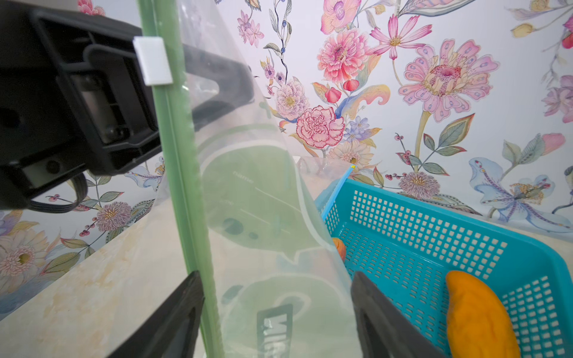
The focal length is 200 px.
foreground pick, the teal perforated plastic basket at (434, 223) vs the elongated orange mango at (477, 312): elongated orange mango
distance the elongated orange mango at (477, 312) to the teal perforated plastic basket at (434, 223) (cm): 14.0
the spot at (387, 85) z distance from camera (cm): 46.6
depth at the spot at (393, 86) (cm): 46.1
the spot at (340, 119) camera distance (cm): 56.3
